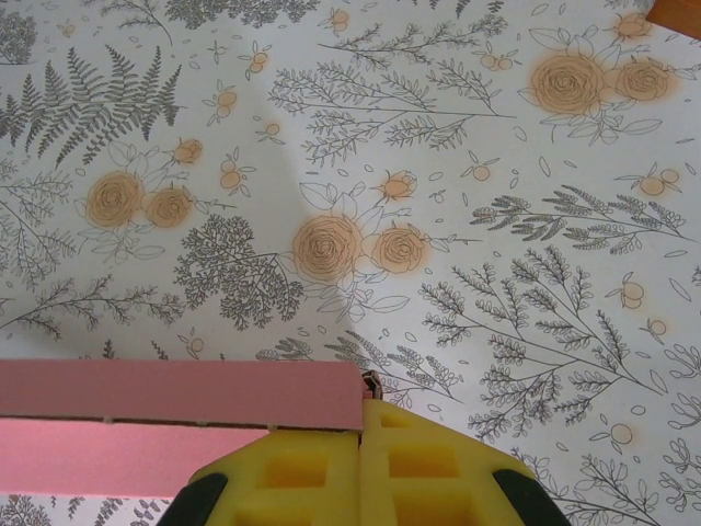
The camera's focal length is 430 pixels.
the paper box seen at 117,427 z-depth: 89 mm.
the paper box seen at 117,427 lateral offset relative to the gripper: Left 51 mm.
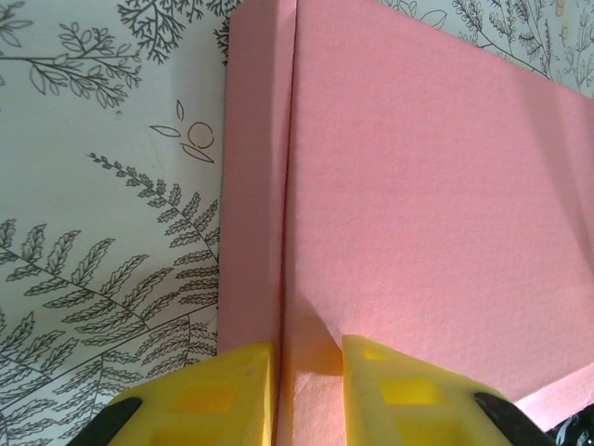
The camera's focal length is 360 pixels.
the pink box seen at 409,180 z-depth: 107 mm.
the pink box lateral offset relative to the gripper: Right 30 mm.
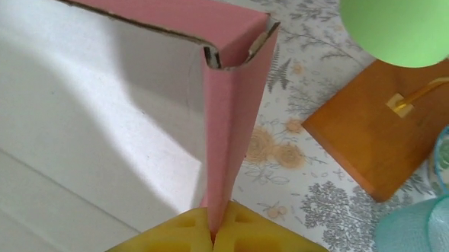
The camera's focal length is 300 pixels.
the orange-brown board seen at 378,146 z-depth: 337 mm.
the orange-brown board lateral offset relative to the gripper: Right 196 mm.
